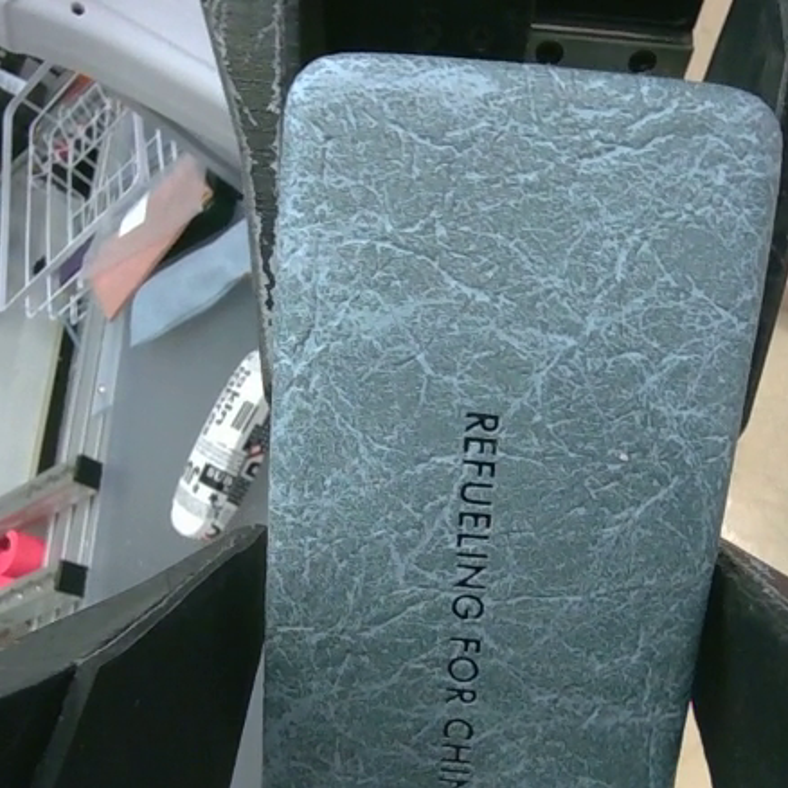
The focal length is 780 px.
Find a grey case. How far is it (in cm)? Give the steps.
Position in the image: (528, 205)
Endpoints: (274, 456), (726, 479)
Size in the image = √((726 - 274)² + (479 - 456)²) = 453 px
Real size ≈ 6.2 cm
Depth = focal length · real size / size in the image = 780 · 6.2 / 453 = 10.7 cm
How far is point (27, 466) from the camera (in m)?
2.448
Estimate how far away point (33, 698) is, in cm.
7.0
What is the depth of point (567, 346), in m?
0.104
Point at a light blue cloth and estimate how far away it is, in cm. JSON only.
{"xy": [189, 286], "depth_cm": 74.8}
